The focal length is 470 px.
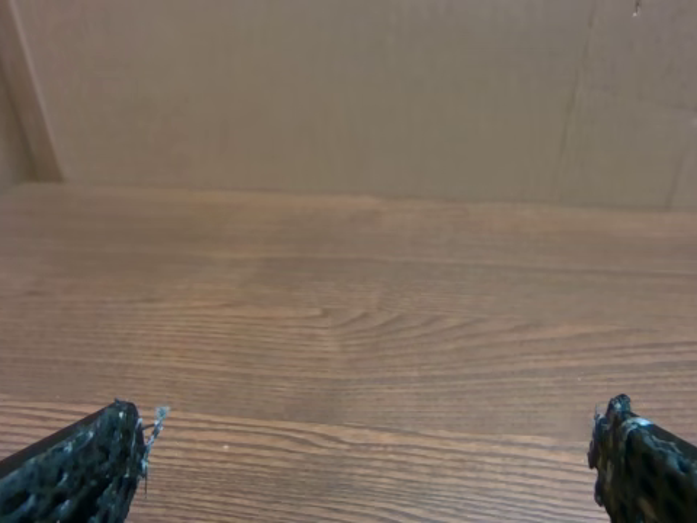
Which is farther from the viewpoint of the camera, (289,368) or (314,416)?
(289,368)

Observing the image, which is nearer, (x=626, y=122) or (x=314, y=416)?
(x=314, y=416)

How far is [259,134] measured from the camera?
0.61 m

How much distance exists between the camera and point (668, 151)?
545 mm

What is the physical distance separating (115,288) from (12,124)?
0.38m

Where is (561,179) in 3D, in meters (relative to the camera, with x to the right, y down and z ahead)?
(0.270, -0.104, 0.581)

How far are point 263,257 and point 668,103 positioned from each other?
0.49 meters

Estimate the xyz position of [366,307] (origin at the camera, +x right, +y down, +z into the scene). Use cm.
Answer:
(1.6, 4.0, 41.3)

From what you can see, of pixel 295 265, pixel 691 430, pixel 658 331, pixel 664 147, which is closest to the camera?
pixel 691 430

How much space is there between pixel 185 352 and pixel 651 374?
349 millimetres

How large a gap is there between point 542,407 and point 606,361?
0.08 meters

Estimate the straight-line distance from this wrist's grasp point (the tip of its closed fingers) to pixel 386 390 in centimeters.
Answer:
24.1

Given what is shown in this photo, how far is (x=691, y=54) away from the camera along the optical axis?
49.3cm

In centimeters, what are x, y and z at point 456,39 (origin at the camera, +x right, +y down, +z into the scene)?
(12.2, -25.0, 52.4)

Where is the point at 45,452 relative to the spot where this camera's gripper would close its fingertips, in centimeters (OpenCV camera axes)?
(-5.0, -0.5, -2.2)

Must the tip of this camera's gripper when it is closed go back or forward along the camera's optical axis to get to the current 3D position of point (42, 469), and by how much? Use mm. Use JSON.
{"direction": "back", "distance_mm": 25}

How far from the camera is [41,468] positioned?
0.07 meters

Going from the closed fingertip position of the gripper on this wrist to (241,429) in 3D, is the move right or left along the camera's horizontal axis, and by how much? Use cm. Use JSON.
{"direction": "left", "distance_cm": 7.2}

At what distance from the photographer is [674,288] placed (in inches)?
16.63

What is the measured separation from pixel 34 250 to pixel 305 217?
0.29 meters

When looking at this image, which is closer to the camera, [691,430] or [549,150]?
[691,430]

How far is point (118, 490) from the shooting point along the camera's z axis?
90 mm

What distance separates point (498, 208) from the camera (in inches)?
23.10

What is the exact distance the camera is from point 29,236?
1.812 feet

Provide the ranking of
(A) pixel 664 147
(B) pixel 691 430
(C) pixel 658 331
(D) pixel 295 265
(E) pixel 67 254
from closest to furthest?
(B) pixel 691 430 → (C) pixel 658 331 → (D) pixel 295 265 → (E) pixel 67 254 → (A) pixel 664 147

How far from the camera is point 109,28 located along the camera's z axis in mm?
581

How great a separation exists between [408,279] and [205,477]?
0.25m
